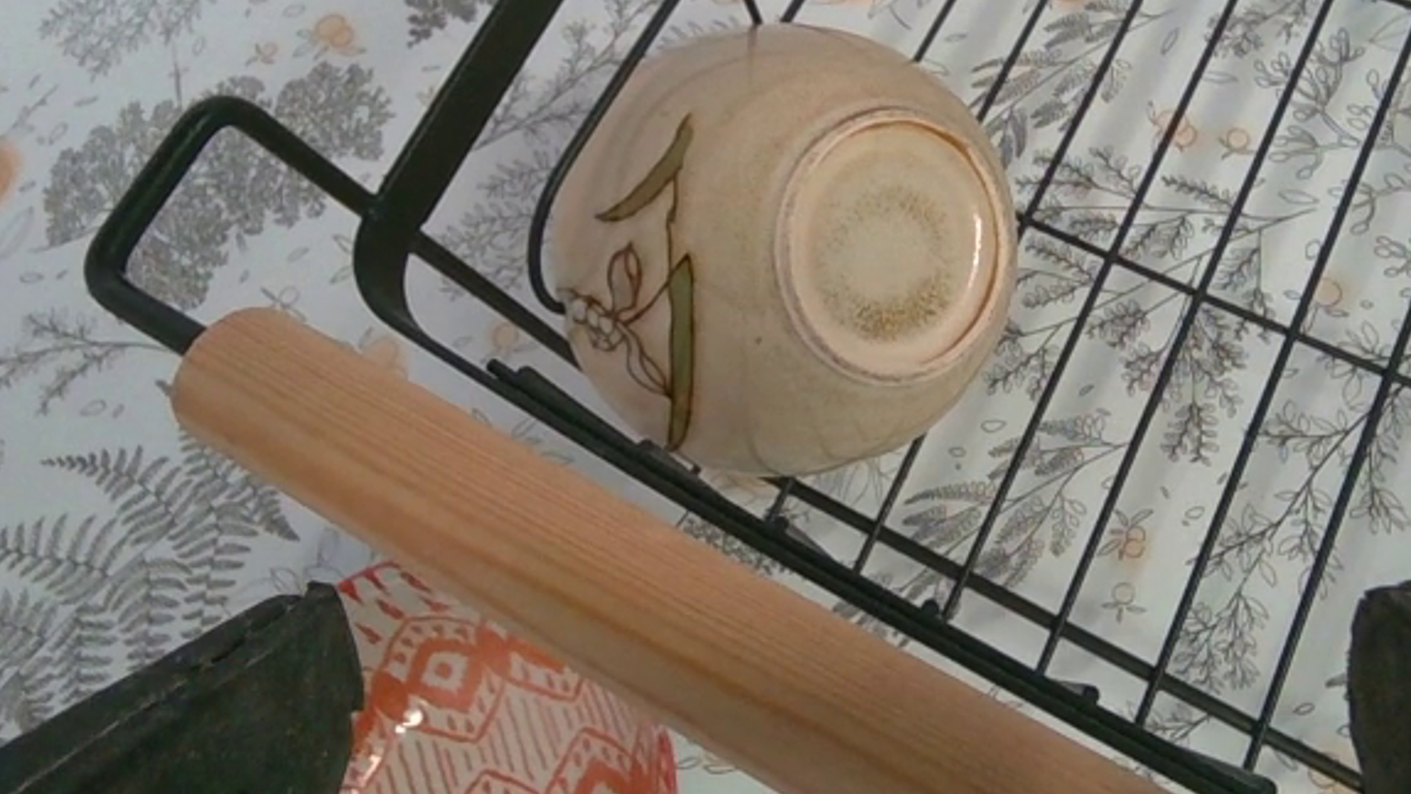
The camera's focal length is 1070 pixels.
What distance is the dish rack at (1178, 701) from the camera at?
around 28.1 cm

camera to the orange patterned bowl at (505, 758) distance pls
around 28.7 cm

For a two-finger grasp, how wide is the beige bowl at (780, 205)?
around 10.4 cm

